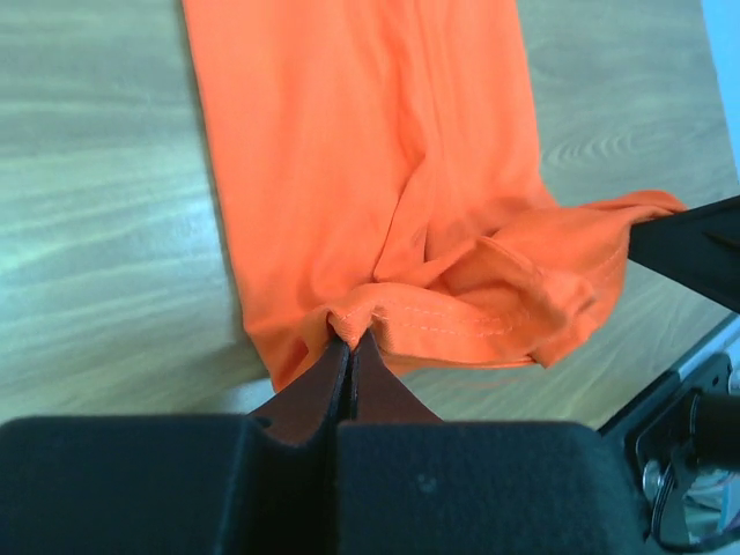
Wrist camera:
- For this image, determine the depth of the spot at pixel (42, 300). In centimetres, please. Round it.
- 14 centimetres
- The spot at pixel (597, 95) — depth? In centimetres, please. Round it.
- 36 centimetres
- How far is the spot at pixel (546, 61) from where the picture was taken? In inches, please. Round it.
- 13 inches
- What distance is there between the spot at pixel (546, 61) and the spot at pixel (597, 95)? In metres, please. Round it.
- 0.07 metres
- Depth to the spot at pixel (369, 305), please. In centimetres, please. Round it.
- 14 centimetres
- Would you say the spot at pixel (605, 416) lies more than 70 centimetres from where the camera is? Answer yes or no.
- no
